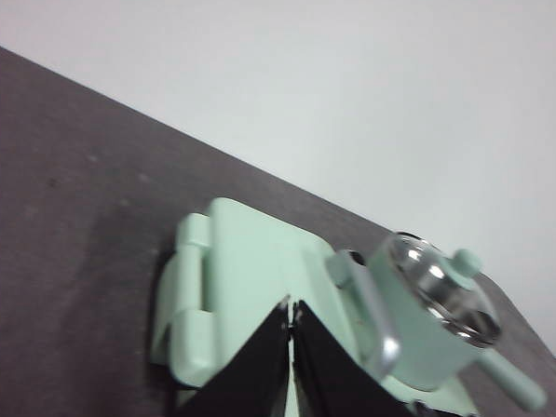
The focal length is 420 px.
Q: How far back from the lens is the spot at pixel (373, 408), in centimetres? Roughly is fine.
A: It's 7 centimetres away.
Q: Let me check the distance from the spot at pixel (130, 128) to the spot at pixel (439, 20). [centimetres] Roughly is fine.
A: It comes to 53 centimetres.
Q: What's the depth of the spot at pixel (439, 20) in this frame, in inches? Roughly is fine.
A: Roughly 28 inches.
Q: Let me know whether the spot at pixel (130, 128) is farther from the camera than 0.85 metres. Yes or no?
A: no
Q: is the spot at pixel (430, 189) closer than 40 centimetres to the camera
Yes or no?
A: no
